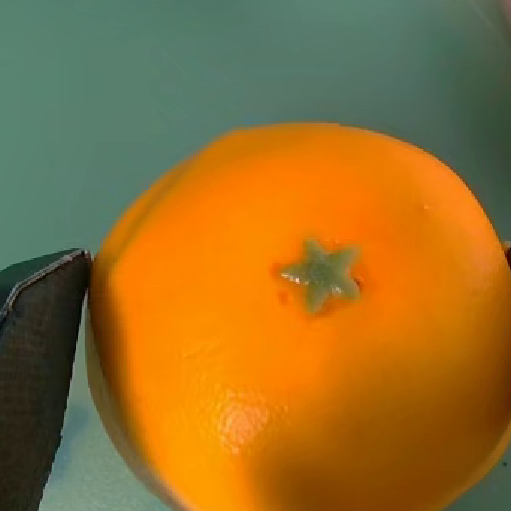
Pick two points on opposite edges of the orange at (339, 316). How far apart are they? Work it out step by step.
Real size ~ 6.4 cm
Endpoints: (128, 461), (486, 217)
Size in pixels = sqrt((486 - 128)**2 + (461 - 217)**2) = 433 px
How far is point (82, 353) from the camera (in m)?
0.12
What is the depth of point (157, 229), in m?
0.09
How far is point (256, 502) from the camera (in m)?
0.07
